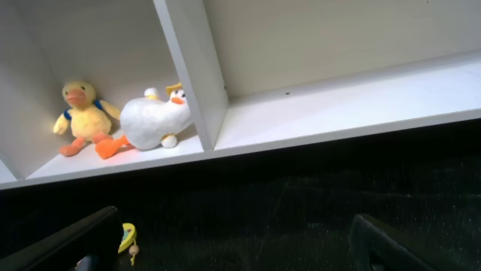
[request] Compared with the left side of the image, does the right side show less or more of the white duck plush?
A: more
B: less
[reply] B: less
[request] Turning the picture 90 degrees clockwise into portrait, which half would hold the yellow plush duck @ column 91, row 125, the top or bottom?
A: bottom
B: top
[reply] B: top
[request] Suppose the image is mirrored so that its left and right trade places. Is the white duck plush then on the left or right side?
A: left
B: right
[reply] B: right
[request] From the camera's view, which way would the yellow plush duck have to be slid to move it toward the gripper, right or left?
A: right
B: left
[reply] A: right
